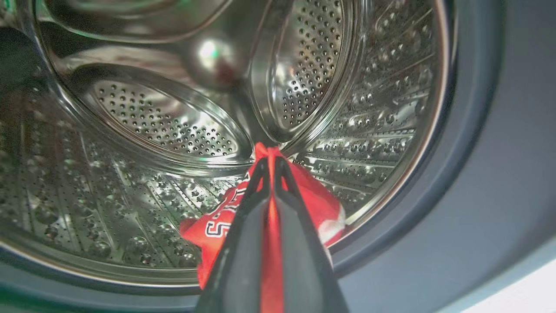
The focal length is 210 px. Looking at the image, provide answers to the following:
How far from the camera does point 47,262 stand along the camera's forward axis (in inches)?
6.06

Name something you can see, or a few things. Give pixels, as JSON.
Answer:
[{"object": "drum", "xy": [165, 126]}]

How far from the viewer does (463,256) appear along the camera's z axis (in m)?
0.134

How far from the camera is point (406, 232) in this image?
0.579 feet

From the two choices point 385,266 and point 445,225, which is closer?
point 445,225

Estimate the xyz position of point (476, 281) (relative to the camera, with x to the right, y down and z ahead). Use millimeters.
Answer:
(123, 80, 124)

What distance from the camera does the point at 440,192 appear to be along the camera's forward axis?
0.152 meters

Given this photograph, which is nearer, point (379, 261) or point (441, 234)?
point (441, 234)

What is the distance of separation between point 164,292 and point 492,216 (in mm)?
277

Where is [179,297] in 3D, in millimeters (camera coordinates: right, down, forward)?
(-99, 150, 216)

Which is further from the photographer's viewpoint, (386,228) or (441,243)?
(386,228)

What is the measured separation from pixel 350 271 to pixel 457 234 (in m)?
0.106

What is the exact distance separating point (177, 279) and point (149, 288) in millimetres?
27

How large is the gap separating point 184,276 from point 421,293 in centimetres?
22.4

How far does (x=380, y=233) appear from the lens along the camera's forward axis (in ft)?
0.661

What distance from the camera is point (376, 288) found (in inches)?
7.19

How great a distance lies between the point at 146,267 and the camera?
0.222 meters

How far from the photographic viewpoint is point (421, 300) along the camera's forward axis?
0.499 feet
